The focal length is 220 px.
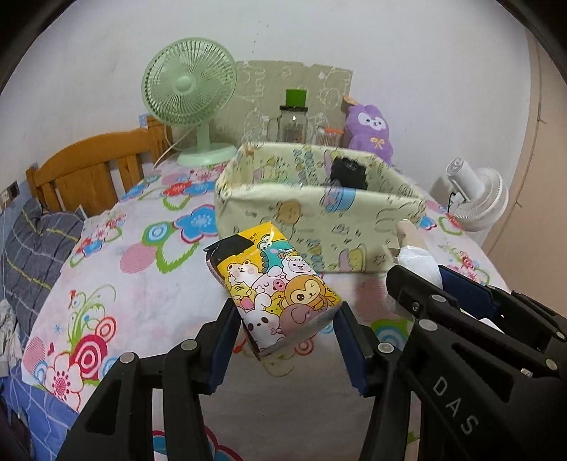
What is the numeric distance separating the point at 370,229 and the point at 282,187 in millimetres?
88

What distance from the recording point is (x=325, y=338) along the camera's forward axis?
175 millimetres

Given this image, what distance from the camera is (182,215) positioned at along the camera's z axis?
12.17 inches

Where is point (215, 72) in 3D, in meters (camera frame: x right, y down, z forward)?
(-0.143, -0.357, 0.320)

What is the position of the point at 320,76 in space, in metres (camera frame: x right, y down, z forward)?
(0.103, -0.512, 0.497)

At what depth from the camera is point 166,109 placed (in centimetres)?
34.7

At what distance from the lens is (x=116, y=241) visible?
0.253 m

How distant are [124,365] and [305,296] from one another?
0.286 ft

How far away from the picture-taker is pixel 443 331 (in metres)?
0.051

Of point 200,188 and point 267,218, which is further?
point 200,188

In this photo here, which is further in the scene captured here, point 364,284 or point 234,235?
point 364,284

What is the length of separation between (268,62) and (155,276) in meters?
0.631

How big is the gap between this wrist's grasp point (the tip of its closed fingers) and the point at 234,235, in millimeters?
52

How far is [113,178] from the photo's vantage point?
2.014 ft

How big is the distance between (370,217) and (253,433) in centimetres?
19.4

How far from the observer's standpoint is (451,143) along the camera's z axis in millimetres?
618

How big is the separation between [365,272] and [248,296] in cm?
16.8

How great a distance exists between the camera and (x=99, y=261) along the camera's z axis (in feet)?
0.721

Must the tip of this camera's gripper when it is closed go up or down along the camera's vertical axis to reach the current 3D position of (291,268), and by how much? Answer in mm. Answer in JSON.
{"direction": "up", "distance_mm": 24}

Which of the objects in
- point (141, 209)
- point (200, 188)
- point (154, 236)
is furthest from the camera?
point (200, 188)

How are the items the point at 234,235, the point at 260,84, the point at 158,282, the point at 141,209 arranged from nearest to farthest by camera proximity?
1. the point at 234,235
2. the point at 158,282
3. the point at 141,209
4. the point at 260,84

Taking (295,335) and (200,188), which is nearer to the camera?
(295,335)

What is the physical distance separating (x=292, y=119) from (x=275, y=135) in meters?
0.161

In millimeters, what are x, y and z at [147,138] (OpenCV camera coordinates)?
(-438, -346, 528)

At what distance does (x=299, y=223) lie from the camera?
17.9 centimetres

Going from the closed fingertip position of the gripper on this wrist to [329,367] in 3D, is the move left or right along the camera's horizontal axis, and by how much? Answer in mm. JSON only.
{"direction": "right", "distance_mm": 35}

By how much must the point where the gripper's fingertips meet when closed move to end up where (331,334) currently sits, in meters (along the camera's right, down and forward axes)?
(0.041, 0.041, 0.047)
